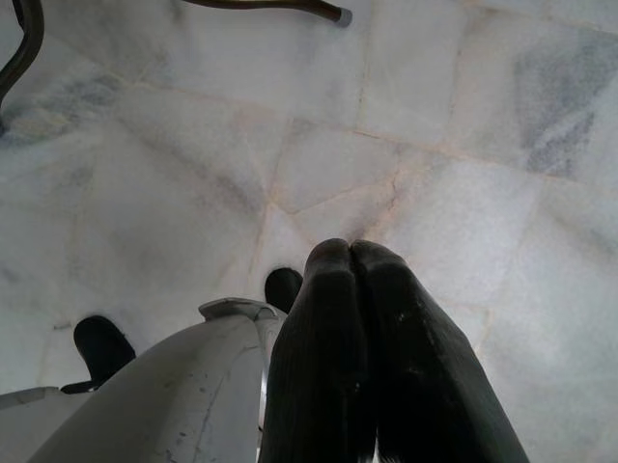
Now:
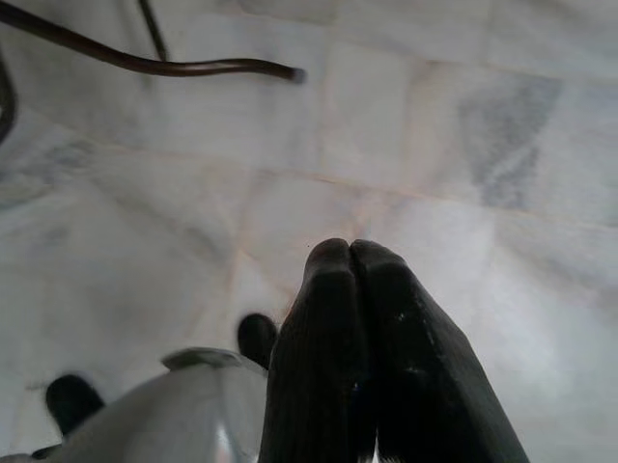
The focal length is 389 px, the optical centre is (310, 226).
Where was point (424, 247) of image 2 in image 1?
[463, 210]
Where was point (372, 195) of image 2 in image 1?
[413, 153]
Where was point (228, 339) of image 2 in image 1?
[257, 292]
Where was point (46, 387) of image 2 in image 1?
[74, 327]
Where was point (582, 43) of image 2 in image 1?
out of view
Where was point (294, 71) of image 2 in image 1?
[340, 12]
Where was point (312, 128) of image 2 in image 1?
[354, 77]
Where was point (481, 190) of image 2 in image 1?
[528, 154]
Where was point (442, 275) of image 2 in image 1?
[479, 240]
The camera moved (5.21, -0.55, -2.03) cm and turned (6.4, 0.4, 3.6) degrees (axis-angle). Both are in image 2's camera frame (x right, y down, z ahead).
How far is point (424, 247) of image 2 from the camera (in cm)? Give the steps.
In image 1: (463, 210)
Lens distortion: small
Corrected for the turn = (463, 210) rotated by (-6.4, -0.4, -3.6) degrees = (460, 244)
Shift in x = 460 - 424 = 36 px
Pixels from centre = 460 - 310 = 150 px
Depth = (focal length * move right - pixels from centre * move ahead) / shift = (389 * 5.21 - 150 * (-2.03)) / 36 = (2026.69 - (-304.5)) / 36 = 2331.19 / 36 = 64.8 cm
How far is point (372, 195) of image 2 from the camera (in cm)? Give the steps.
In image 1: (413, 153)
Lens distortion: small
Corrected for the turn = (413, 153) rotated by (-6.4, -0.4, -3.6) degrees = (405, 191)
Shift in x = 405 - 372 = 33 px
Pixels from centre = 405 - 310 = 95 px
Depth = (focal length * move right - pixels from centre * move ahead) / shift = (389 * 5.21 - 95 * (-2.03)) / 33 = (2026.69 - (-192.85)) / 33 = 2219.54 / 33 = 67.3 cm
